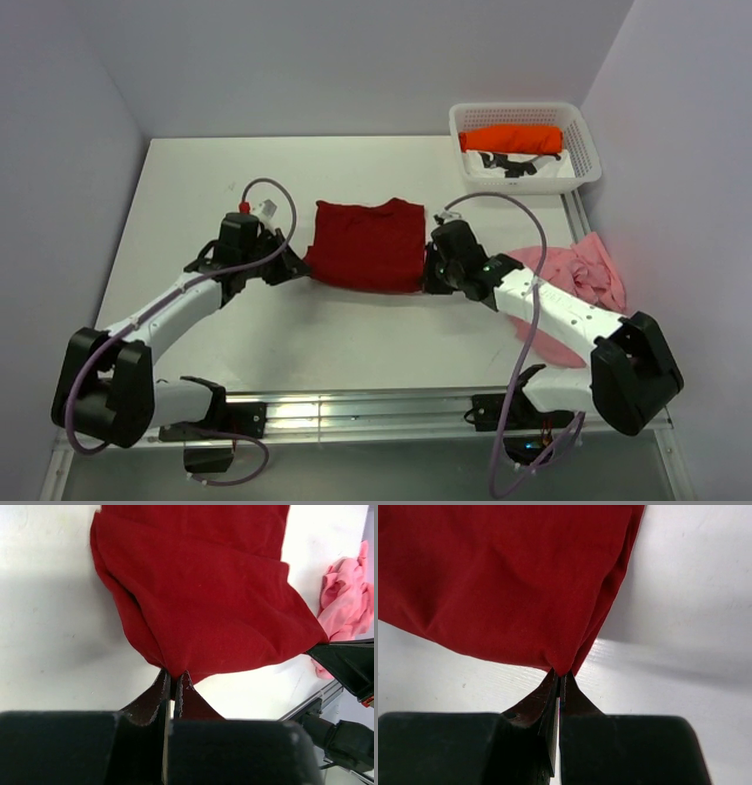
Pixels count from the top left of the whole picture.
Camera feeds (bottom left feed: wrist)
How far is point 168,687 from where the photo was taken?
110 millimetres

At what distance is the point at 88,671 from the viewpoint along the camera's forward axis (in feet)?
0.658

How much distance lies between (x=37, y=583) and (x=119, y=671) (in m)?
0.100

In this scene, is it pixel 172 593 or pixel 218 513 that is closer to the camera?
pixel 172 593

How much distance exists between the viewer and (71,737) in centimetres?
3.2

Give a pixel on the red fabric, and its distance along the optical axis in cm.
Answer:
(199, 592), 22.4 cm

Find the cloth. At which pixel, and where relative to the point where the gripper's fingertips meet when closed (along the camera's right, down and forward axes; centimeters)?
(175,675), offset (0.0, -0.1, -2.0)

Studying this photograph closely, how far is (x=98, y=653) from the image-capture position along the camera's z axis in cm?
20.3

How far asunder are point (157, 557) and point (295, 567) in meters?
0.283

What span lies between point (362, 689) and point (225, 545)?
0.236m

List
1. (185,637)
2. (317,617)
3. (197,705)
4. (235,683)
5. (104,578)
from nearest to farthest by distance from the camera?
1. (197,705)
2. (185,637)
3. (104,578)
4. (235,683)
5. (317,617)

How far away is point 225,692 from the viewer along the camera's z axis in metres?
0.337

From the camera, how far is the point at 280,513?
311 mm

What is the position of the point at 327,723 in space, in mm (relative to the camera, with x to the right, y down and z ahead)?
(308, 169, 495)

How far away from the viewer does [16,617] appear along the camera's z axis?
15.9 centimetres

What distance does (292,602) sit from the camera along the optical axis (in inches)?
11.71

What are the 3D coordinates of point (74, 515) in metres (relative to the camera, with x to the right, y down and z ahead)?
(-0.083, -0.097, 0.167)

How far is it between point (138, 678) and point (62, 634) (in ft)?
0.280

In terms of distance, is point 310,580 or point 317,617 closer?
point 310,580
